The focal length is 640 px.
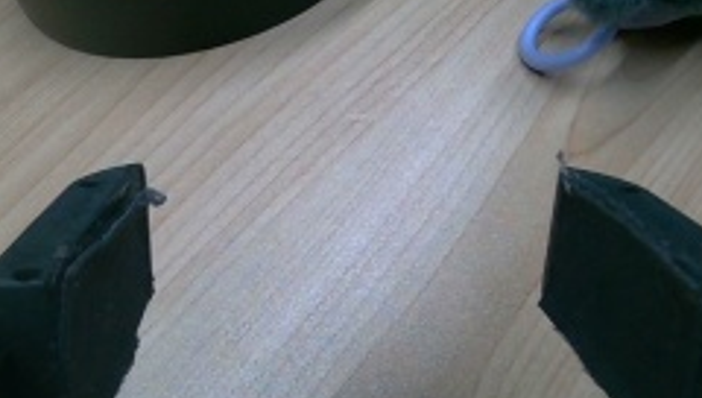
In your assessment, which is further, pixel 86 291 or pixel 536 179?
pixel 536 179

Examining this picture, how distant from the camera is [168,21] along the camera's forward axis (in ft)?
0.62

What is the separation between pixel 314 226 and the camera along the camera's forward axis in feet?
0.52

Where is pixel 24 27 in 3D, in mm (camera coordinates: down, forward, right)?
(-62, 218, -119)

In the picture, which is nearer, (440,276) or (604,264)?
(604,264)

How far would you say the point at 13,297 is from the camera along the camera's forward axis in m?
0.07

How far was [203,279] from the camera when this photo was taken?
15.2 cm

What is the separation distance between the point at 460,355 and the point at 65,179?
0.12 metres

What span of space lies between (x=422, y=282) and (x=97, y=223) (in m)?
0.08

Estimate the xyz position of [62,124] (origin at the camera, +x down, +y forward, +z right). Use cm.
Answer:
(-2.3, 18.8, -8.9)

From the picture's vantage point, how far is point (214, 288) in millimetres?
151

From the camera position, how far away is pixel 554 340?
137mm

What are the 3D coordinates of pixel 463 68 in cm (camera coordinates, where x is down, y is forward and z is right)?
(-3.7, 18.3, 3.2)

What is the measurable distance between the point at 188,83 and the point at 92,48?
0.130 ft

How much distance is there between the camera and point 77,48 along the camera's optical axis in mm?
205

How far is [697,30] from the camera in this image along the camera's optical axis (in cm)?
18.2

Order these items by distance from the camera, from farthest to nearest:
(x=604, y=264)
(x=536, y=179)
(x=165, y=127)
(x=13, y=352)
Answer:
(x=165, y=127), (x=536, y=179), (x=604, y=264), (x=13, y=352)

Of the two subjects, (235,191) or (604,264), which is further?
(235,191)

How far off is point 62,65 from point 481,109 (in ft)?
0.45

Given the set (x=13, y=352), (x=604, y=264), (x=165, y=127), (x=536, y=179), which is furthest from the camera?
(x=165, y=127)

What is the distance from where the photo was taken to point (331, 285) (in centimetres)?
14.8

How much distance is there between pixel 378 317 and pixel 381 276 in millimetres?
10
